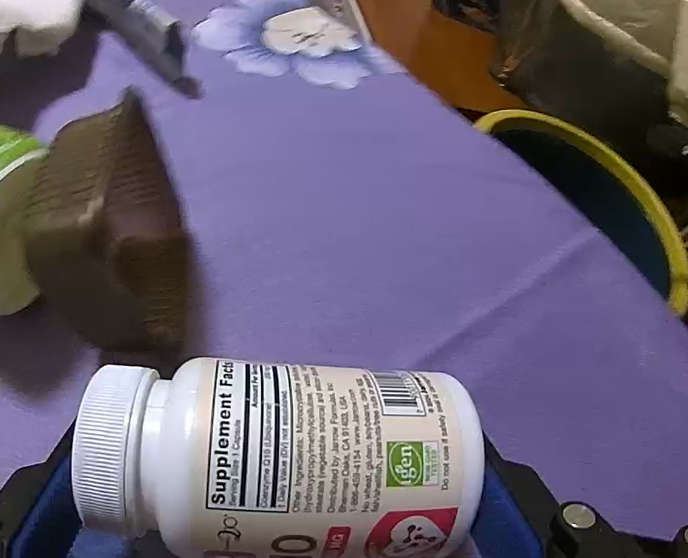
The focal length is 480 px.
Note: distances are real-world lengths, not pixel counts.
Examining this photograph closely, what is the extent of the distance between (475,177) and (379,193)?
60 millimetres

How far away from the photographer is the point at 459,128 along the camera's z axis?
26.6 cm

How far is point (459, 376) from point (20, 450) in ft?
0.50

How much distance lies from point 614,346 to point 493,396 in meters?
0.08

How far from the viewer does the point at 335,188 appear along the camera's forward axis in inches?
8.32

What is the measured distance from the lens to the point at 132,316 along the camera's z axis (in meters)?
0.11

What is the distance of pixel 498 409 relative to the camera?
16.6cm

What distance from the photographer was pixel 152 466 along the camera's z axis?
3.09 inches

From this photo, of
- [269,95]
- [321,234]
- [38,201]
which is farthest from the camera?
[269,95]

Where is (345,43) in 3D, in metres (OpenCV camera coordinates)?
(0.005, -0.157, 0.292)

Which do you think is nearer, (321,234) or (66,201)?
(66,201)

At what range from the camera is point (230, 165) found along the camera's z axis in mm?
205

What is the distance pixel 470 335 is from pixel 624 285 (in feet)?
0.36

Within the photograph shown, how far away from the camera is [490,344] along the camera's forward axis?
0.18 m

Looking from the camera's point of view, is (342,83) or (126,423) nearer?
(126,423)

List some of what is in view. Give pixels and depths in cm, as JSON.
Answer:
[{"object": "tissue", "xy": [38, 11], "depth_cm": 19.4}, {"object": "purple tablecloth", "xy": [349, 218], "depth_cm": 20.2}, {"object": "brown plastic tray", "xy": [115, 218], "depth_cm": 10.3}, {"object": "wrapper", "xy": [139, 25], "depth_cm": 22.3}, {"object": "white supplement bottle", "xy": [279, 459], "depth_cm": 8.2}]

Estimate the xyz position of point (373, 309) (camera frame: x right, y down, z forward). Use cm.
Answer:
(1.1, 1.1, 17.8)

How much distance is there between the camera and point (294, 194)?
0.666ft
